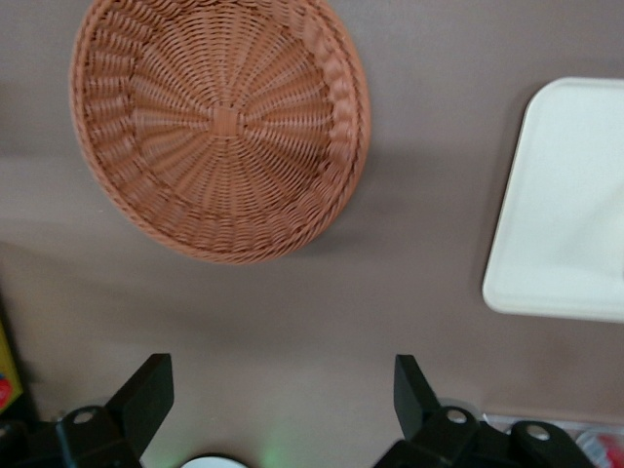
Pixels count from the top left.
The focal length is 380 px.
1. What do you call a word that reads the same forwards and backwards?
A word that reads the same in both directions is called a palindrome.
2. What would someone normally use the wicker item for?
It is normally used for holding or serving things such as bread or fruit.
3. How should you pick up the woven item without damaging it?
Grip it gently by its rim and avoid squeezing hard, so the woven strands don't bend or snap.
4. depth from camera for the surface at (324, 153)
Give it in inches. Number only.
15.8
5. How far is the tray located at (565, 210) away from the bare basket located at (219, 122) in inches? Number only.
15.3
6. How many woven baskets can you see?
I can see one woven basket.
